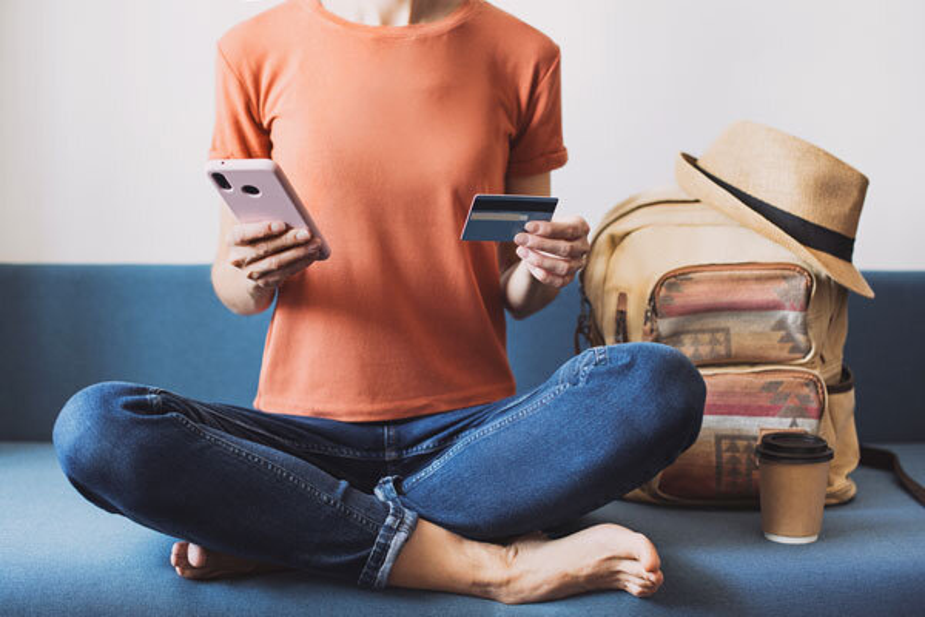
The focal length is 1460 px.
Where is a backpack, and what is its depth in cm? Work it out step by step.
Position in the image: (726, 338)
Edges: (628, 199), (840, 502)
Size in the image = √((840 − 628)² + (502 − 199)²) = 370 px
True size ≈ 41.9 cm
Distance from the camera = focal length × true size ÷ size in the image = 1460 × 41.9 ÷ 370 = 165.3 cm
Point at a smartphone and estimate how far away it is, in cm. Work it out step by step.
Position in the image: (261, 195)
Edges: (208, 161), (330, 249)
Size in the image = √((330 − 208)² + (249 − 161)²) = 150 px
True size ≈ 14.6 cm
Distance from the camera = focal length × true size ÷ size in the image = 1460 × 14.6 ÷ 150 = 142.1 cm
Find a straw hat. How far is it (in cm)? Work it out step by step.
Position in the image: (783, 195)
Edges: (680, 153), (873, 292)
Size in the image = √((873 − 680)² + (292 − 153)²) = 238 px
True size ≈ 27.5 cm
Distance from the camera = focal length × true size ÷ size in the image = 1460 × 27.5 ÷ 238 = 168.7 cm
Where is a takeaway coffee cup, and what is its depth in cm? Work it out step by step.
Position in the image: (793, 485)
Edges: (791, 543), (793, 432)
Size in the image = √((793 − 791)² + (543 − 432)²) = 111 px
True size ≈ 11.6 cm
Distance from the camera = focal length × true size ÷ size in the image = 1460 × 11.6 ÷ 111 = 152.6 cm
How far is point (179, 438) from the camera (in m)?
1.380
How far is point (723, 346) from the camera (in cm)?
165.5
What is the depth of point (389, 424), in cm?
155.3
